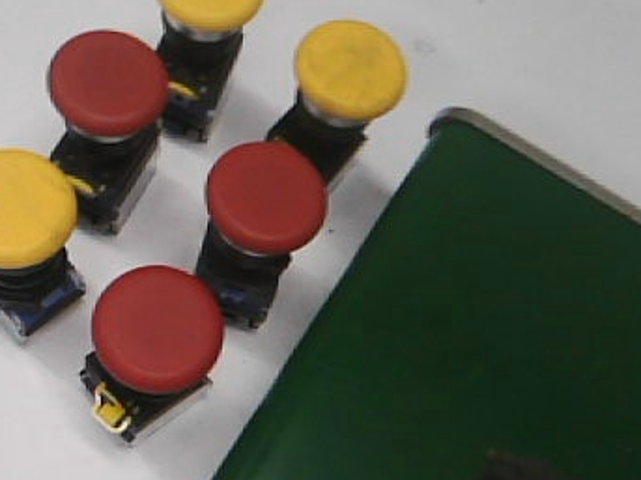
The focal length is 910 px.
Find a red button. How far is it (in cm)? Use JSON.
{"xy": [157, 320], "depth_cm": 26.0}
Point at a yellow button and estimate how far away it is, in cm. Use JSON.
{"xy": [12, 204], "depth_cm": 26.9}
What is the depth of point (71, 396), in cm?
32.5
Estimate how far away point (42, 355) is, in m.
0.33
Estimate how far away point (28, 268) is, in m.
0.28
